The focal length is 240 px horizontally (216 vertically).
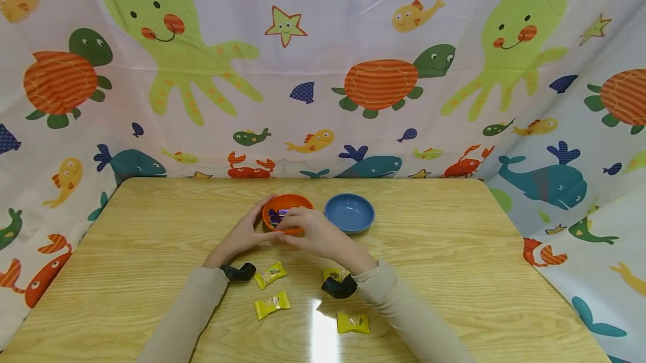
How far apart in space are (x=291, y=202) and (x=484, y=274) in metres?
0.44

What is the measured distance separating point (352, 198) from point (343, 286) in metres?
0.24

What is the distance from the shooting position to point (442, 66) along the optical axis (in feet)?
1.48

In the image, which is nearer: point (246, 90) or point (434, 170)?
point (246, 90)

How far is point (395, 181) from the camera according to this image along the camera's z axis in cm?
70.4

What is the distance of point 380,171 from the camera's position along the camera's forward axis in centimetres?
68.2

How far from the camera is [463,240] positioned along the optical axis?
22.42 inches

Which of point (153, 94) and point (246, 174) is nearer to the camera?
point (153, 94)

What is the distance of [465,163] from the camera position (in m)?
0.70

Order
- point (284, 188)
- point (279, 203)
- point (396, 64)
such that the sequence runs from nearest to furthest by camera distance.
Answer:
point (396, 64) → point (279, 203) → point (284, 188)

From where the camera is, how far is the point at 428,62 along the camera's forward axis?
45.3 cm

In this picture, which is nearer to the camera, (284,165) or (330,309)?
(330,309)

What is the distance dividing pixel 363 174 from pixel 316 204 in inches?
7.10

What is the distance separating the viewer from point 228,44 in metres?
0.41

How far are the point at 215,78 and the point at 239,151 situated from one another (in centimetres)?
18.0

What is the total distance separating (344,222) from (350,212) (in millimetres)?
33

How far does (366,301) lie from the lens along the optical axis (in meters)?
0.37

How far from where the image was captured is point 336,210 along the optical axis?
1.861ft

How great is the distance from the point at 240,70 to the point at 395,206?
19.24 inches

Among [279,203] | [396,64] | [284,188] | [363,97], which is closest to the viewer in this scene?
[396,64]

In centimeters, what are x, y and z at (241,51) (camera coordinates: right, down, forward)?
(-13.6, -24.5, 41.4)

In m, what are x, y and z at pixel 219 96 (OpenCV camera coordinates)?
(-0.194, -0.180, 0.467)

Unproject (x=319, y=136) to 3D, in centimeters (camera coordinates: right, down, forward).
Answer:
(-0.4, -11.3, 55.7)
